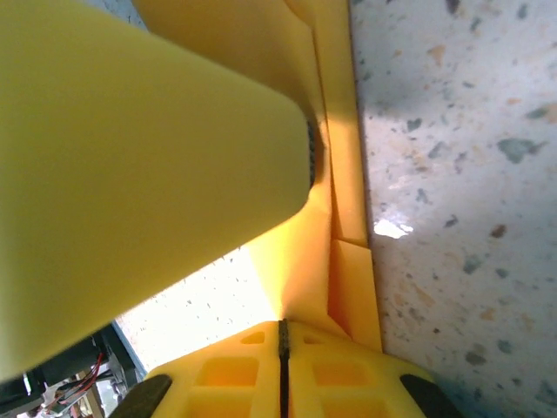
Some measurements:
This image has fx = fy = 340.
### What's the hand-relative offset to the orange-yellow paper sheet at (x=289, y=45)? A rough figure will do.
0 inches right / 3 inches up / 0 inches forward

